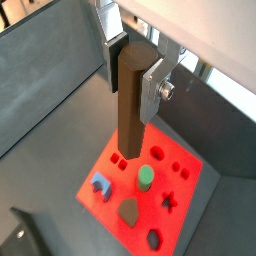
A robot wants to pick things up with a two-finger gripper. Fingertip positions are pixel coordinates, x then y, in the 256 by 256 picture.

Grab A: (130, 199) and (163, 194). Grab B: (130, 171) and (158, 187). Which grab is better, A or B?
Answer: B

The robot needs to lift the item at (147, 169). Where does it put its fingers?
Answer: [[133, 173], [155, 186]]

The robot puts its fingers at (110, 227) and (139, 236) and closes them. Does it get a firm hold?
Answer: No

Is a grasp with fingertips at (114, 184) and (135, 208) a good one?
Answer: No

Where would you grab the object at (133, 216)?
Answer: [[114, 206], [142, 216]]

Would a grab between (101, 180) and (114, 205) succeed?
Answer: No

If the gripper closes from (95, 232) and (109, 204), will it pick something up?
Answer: No

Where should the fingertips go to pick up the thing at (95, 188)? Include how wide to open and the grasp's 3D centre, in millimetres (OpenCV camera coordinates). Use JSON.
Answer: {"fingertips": [[97, 197], [108, 176]], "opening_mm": 41, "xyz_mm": [-51, 101, 358]}

